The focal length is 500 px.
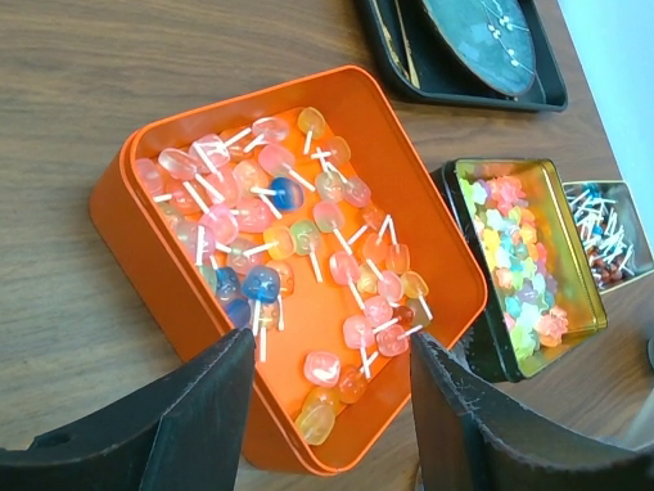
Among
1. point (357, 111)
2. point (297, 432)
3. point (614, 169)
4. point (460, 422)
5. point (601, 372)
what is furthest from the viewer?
point (614, 169)

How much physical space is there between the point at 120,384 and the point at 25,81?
0.155m

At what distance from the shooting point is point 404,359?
1.067 ft

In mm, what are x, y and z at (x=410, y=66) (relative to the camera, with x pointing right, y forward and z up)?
(77, 457, 164)

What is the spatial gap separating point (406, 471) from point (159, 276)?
0.685 feet

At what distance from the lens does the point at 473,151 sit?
49.0cm

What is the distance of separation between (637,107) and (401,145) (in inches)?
24.53

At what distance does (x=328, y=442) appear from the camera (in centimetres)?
27.1

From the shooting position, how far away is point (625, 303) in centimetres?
60.9

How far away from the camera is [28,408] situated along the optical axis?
0.216 metres

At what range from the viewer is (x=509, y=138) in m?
0.544

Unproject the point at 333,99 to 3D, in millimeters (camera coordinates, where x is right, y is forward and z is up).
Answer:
(5, 347, 100)

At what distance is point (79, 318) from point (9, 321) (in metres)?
0.027

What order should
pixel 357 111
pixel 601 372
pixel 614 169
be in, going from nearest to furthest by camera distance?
pixel 357 111 < pixel 601 372 < pixel 614 169

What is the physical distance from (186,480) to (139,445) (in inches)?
0.88

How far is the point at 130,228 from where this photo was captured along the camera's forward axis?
22.9 cm

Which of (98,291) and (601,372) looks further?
(601,372)

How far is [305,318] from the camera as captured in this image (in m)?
0.309

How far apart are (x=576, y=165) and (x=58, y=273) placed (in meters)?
0.614

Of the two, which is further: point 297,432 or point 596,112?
point 596,112

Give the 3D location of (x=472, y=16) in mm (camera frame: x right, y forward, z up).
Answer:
(162, 553, 256)

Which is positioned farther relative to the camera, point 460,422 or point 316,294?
point 316,294

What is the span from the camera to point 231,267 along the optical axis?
0.938 feet
